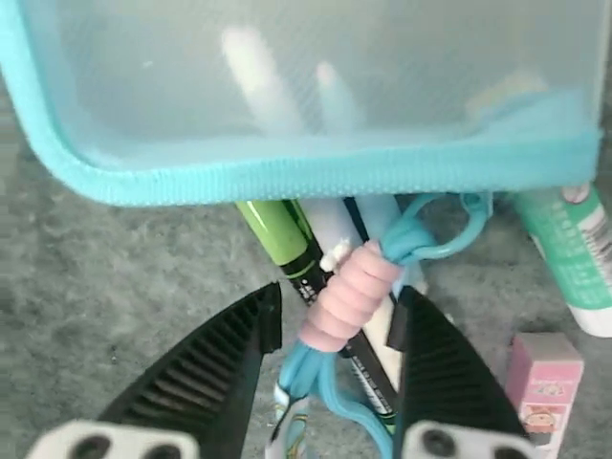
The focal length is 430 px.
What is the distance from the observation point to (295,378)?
146 mm

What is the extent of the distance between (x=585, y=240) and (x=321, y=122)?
0.082 m

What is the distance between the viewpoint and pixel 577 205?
11.8 cm

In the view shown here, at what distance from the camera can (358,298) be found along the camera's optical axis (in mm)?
131

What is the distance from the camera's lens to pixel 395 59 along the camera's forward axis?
126 millimetres

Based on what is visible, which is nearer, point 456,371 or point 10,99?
point 456,371

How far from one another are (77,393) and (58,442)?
0.425ft

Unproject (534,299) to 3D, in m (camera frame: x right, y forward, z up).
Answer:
(0.074, 0.146, -0.024)

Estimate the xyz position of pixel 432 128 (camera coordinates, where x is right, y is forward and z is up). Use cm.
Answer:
(3.5, 13.0, 3.1)

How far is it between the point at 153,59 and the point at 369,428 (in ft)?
0.487

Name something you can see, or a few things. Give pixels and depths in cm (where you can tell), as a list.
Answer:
- blue cord (405, 236)
- eraser (543, 378): 14.1 cm
- green pen (277, 233): 13.7 cm
- pink beaded charm (348, 292): 13.1 cm
- glue stick (565, 248): 12.2 cm

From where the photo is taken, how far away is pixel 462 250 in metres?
0.142

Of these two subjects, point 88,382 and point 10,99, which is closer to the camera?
point 10,99

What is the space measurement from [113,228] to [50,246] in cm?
2.7

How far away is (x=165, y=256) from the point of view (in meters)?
0.156

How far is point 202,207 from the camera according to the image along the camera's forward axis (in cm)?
14.9

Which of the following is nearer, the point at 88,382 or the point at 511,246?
the point at 511,246

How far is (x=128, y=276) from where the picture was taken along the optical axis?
6.29 inches
